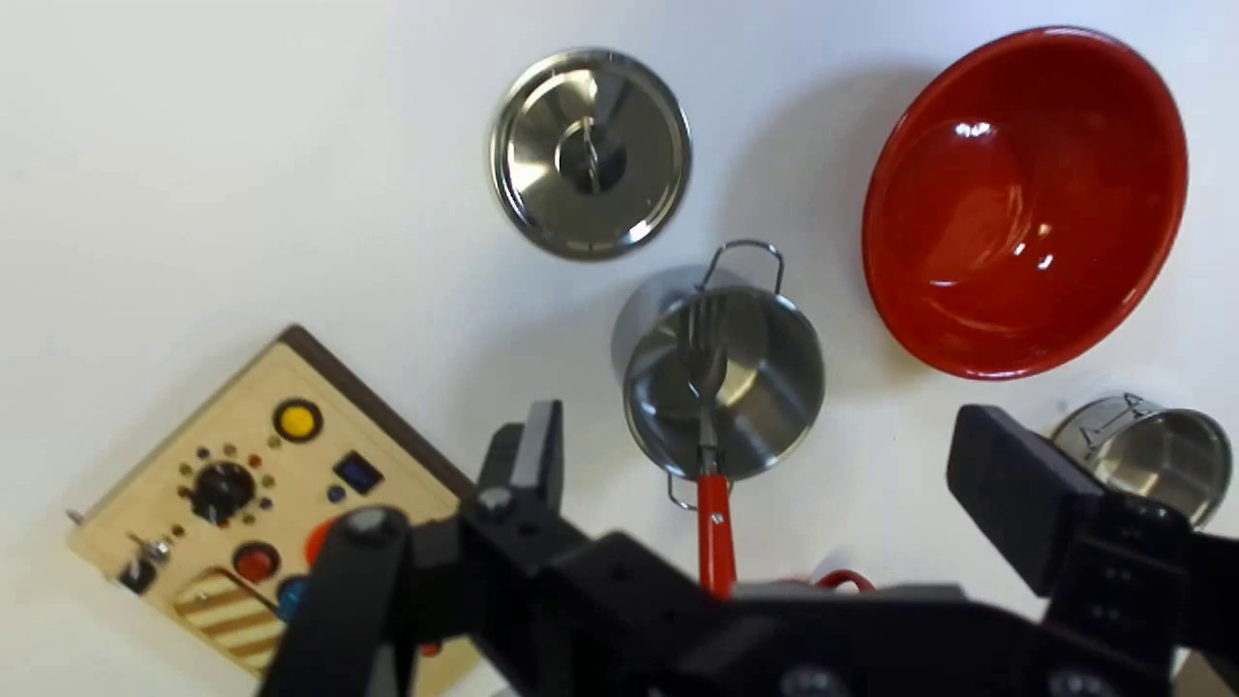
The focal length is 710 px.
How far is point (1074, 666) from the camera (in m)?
0.075
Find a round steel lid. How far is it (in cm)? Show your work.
Pixel: (591, 127)
Edges: (590, 49), (590, 258)
Span in the image = 258 - 49 = 209 px
Real span ~ 9.9 cm
Depth = focal length * real span / span in the image = 710 * 9.9 / 209 = 33.6 cm
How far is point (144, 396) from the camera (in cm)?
36.0
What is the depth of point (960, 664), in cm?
8.6
